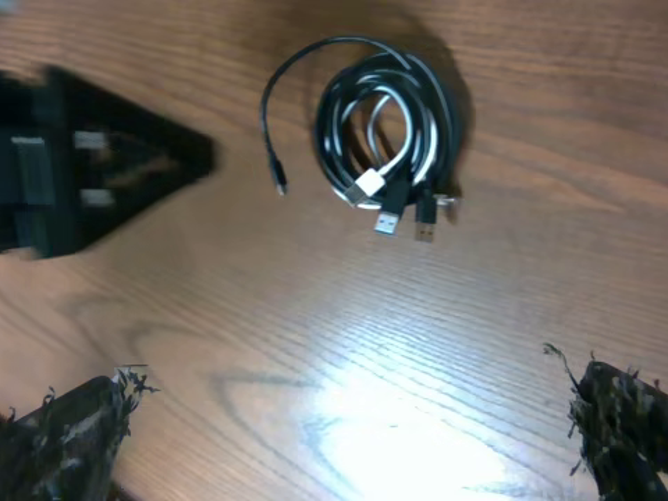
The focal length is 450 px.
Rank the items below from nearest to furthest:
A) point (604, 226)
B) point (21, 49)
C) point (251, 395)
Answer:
point (604, 226) < point (251, 395) < point (21, 49)

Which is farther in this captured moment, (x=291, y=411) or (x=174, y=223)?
(x=174, y=223)

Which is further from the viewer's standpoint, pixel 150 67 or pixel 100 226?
pixel 150 67

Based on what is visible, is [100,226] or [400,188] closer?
[100,226]

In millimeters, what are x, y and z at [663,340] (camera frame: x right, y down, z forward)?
(196, 53, 264)

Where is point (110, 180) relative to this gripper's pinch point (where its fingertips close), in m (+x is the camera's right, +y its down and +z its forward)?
(-0.089, -0.062, 0.084)

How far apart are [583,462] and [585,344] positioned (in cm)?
7.5

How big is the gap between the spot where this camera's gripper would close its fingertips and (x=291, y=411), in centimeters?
29.6

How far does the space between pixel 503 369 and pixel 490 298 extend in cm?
4.8

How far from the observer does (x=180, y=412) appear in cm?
42.2

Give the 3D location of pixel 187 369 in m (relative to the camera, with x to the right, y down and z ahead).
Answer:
(-0.135, 0.110, 0.417)

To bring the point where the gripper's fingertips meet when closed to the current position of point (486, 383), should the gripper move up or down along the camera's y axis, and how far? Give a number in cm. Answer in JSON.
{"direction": "down", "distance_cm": 5.6}

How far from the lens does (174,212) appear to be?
42.0 cm

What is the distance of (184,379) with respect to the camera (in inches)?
16.51

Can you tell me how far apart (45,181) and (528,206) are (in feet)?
0.87

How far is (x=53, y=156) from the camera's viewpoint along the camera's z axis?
15.1 cm

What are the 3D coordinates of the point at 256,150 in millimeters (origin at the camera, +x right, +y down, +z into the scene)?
(-65, -84, 382)

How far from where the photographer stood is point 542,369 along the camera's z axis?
29.3 centimetres

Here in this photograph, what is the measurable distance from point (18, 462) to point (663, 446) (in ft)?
0.32

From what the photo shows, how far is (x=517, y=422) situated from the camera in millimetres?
300

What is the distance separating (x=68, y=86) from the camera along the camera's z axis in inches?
5.98

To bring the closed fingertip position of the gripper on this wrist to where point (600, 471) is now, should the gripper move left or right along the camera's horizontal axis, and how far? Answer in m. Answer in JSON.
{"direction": "right", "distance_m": 0.051}

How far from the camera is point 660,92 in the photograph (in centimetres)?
26.3

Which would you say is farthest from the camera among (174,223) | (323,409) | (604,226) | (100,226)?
(174,223)

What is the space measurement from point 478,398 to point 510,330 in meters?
0.05

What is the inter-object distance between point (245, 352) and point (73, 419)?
319mm

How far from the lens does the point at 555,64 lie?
286mm
